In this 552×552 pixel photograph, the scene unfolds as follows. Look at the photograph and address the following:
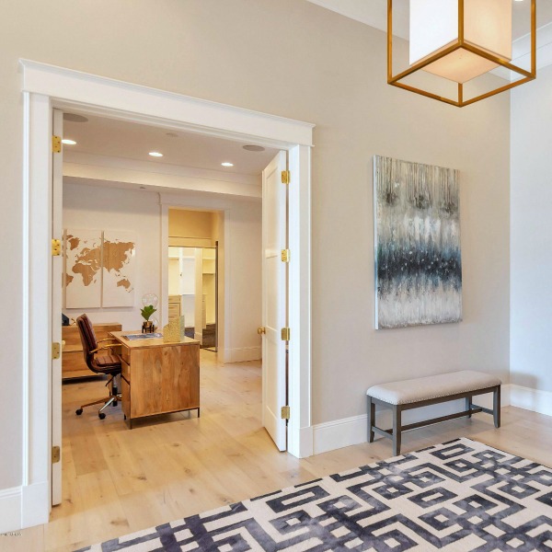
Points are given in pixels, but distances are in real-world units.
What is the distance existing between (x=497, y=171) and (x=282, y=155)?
8.42 feet

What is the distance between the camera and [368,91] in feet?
11.6

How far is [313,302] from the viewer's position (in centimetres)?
327

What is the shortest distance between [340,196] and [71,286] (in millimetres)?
4380

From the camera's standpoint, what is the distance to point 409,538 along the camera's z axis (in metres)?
2.18

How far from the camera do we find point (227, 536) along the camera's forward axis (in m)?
2.18

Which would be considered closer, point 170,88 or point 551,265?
point 170,88

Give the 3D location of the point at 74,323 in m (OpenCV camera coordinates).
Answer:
(-2.75, 0.65, 5.78)

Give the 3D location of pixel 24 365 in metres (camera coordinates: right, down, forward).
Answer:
(-1.37, 0.49, 2.29)

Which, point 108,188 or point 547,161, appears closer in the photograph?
point 547,161

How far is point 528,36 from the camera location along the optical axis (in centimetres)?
404

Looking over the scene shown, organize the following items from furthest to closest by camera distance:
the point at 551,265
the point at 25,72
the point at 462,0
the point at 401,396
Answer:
the point at 551,265
the point at 401,396
the point at 25,72
the point at 462,0

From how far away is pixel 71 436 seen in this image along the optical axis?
3.71 m

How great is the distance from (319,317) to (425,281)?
116 centimetres

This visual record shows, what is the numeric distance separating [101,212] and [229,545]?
5.24 meters

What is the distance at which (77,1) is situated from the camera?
2465 millimetres

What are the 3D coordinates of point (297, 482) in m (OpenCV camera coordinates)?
(0.14, 1.36, 2.78)

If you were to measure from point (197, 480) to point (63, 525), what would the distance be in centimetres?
83

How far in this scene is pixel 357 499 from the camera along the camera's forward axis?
2.55 metres

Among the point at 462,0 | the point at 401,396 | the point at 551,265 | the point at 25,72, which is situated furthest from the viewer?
the point at 551,265

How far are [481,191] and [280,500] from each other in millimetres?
3533

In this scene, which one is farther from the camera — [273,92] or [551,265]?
[551,265]

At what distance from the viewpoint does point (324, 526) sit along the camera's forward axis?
2.27 m
